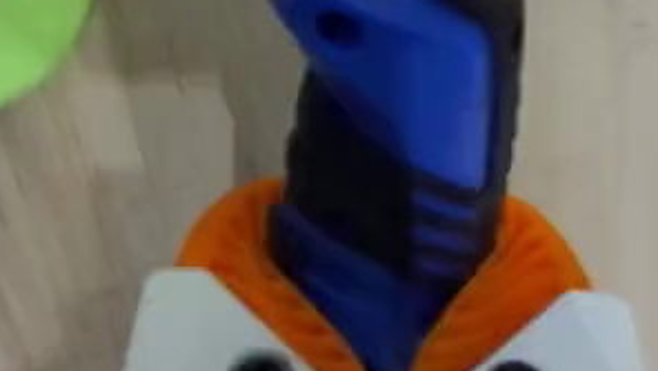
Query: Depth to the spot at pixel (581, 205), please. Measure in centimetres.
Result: 31.5
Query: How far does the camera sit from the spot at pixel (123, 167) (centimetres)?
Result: 26.1
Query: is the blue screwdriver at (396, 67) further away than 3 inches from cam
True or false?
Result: True.
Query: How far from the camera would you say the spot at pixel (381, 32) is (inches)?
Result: 5.7
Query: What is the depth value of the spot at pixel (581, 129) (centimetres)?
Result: 30.1
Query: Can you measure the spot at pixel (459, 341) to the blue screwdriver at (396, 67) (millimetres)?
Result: 55
